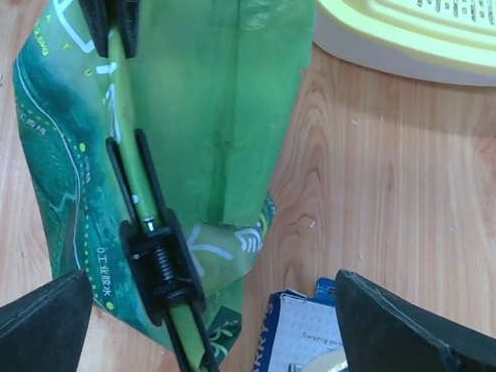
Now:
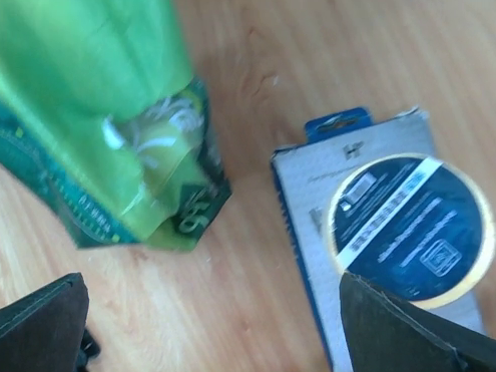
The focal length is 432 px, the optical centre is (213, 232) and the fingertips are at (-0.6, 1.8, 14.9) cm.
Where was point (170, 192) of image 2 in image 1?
[207, 305]
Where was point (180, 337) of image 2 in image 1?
out of view
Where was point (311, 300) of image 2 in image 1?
out of view
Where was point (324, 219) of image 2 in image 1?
out of view
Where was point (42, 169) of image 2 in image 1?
[77, 192]
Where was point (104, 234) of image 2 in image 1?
[101, 294]
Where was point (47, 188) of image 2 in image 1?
[63, 209]
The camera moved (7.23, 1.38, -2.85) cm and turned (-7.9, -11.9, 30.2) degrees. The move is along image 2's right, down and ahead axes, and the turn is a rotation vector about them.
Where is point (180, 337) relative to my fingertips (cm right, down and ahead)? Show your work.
Match in image 1: out of view, so can't triangulate
Depth ≈ 37.6 cm
Right of the camera = (x - centre x) × depth / focal length = (180 - 213) × 37.6 / 432 = -2.9 cm
Down from the camera = (y - centre y) × depth / focal length = (337 - 232) × 37.6 / 432 = 9.1 cm
Offset = (right, down, depth) - fingertips = (-2.9, 9.1, 37.6) - (-0.6, 1.8, 14.9) = (-2.3, 7.3, 22.7) cm
If I closed now, would that point be between the fingertips? no
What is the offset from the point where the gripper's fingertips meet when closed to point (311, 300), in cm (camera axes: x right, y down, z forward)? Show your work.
Match in image 1: out of view, so can't triangulate
Depth ≈ 34.1 cm
Right of the camera = (x - centre x) × depth / focal length = (311 - 213) × 34.1 / 432 = 7.7 cm
Down from the camera = (y - centre y) × depth / focal length = (300 - 232) × 34.1 / 432 = 5.4 cm
Offset = (right, down, depth) - fingertips = (7.7, 5.4, 34.1) - (-0.6, 1.8, 14.9) = (8.3, 3.6, 19.2) cm
If I closed now, would that point be between the fingertips? no
